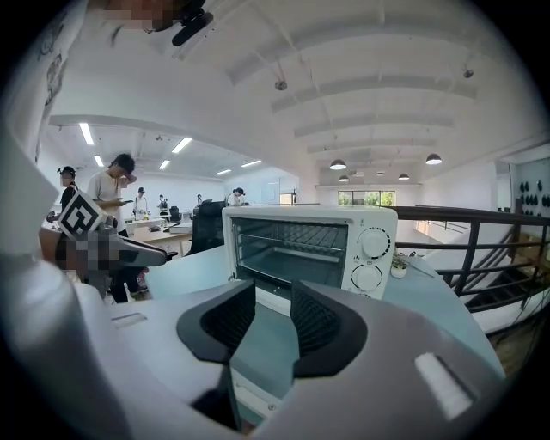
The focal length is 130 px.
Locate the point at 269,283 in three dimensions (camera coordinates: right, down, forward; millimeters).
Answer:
(-15, 194, 355)

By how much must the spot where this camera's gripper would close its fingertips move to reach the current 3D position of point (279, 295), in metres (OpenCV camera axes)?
(0.022, 0.163, 0.219)

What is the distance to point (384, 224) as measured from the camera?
0.545 ft

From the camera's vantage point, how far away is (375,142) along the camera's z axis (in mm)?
3369

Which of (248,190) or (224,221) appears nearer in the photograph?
(224,221)

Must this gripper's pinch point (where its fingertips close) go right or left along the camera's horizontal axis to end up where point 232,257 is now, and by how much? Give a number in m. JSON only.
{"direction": "left", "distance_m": 0.127}

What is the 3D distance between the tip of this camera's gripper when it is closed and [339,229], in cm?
19.0

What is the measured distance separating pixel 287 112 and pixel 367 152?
10.961ft

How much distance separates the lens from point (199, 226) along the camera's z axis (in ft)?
4.254

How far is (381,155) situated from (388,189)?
1481 millimetres

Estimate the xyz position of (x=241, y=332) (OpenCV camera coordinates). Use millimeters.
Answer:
(-24, 85, 75)

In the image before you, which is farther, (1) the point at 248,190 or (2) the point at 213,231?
(1) the point at 248,190

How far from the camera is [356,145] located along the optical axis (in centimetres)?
370.4

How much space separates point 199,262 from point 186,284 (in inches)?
7.55

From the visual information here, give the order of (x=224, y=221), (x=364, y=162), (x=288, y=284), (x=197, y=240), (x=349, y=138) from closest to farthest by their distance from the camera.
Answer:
(x=288, y=284) < (x=224, y=221) < (x=197, y=240) < (x=349, y=138) < (x=364, y=162)

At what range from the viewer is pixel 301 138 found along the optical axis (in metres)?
3.975

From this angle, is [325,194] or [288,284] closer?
[288,284]

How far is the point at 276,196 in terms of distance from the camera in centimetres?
537.2

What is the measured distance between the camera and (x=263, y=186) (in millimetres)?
5481

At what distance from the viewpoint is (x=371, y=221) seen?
177 millimetres

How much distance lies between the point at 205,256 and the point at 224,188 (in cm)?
571.9

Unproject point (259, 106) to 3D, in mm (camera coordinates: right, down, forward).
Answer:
(-356, -2715, 2616)

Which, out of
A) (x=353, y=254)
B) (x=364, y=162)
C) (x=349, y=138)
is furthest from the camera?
(x=364, y=162)

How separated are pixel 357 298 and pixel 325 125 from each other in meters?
4.482

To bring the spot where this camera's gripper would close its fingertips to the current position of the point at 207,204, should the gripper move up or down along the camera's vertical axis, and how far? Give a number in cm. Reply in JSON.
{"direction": "up", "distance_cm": 18.7}

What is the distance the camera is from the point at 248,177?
222.97 inches

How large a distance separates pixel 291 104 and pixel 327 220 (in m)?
3.653
